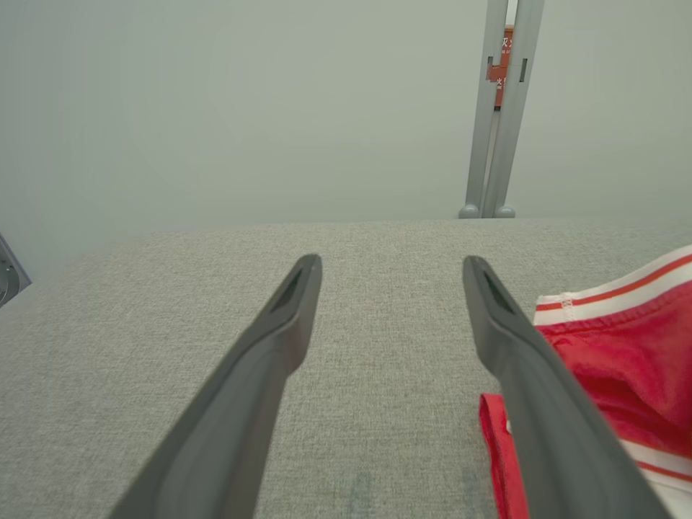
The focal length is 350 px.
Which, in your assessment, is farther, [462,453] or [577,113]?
[577,113]

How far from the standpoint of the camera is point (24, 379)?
0.236m

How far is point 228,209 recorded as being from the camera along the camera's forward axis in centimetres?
71.1

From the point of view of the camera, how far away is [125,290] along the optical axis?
304 mm

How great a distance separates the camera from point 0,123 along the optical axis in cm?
64.5

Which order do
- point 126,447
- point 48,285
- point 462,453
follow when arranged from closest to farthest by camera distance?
point 462,453 < point 126,447 < point 48,285

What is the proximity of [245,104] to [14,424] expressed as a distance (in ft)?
1.726

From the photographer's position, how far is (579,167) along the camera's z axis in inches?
23.35

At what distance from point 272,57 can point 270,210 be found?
270 millimetres

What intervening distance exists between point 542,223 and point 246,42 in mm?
506

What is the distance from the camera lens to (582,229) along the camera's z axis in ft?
1.082

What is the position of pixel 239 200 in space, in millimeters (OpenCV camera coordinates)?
(-202, -117, 698)

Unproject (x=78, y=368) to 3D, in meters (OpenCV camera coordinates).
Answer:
(-0.168, 0.069, 0.237)

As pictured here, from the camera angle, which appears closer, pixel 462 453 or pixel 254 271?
pixel 462 453

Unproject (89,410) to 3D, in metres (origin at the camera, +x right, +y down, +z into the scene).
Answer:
(-0.144, 0.085, 0.210)

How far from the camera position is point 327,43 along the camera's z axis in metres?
0.534

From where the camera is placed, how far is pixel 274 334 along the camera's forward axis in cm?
7.7

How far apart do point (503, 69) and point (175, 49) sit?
520mm

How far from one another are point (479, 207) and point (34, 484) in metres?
0.676

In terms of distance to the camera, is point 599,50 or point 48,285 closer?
point 48,285

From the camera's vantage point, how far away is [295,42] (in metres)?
0.538

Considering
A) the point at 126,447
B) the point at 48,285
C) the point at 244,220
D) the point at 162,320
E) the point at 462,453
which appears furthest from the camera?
the point at 244,220

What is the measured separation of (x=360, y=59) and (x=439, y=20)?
13.2 centimetres
